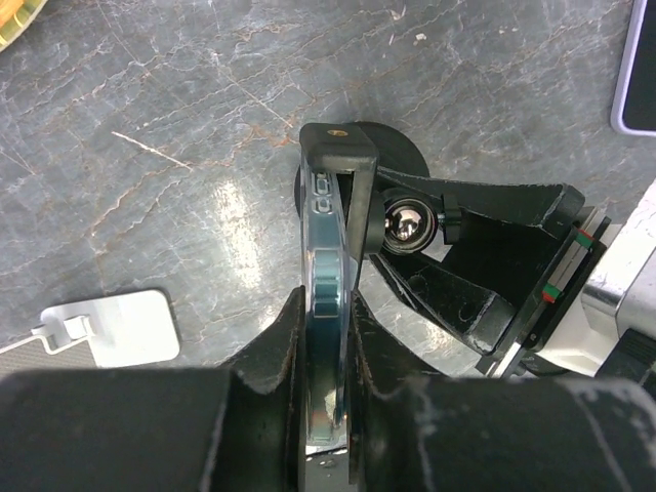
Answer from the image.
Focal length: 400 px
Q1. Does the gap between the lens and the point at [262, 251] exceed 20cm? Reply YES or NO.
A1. YES

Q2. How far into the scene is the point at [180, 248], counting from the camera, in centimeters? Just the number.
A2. 34.3

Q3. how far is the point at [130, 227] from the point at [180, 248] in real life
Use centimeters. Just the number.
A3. 4.5

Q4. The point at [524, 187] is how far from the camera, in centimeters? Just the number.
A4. 16.6

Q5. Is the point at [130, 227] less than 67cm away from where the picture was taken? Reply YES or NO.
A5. YES

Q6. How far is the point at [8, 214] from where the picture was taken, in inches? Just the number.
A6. 13.0

